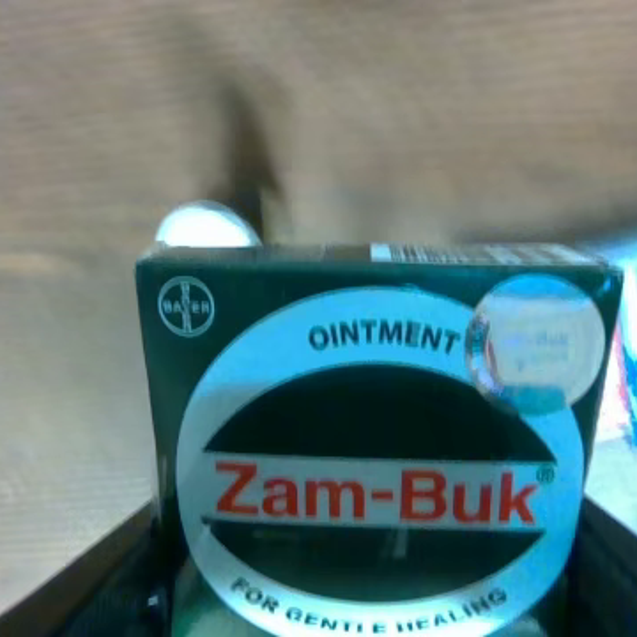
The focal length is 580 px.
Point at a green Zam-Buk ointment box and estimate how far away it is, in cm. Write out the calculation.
Pixel: (377, 372)
Endpoints: (156, 440), (591, 440)
Apparent size = 591 − 156 = 435 px
True size ≈ 5.7 cm
Distance = focal length × true size / apparent size = 580 × 5.7 / 435 = 7.6 cm
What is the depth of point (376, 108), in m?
0.29
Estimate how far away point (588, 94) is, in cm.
28.9
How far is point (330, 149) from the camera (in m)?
0.30
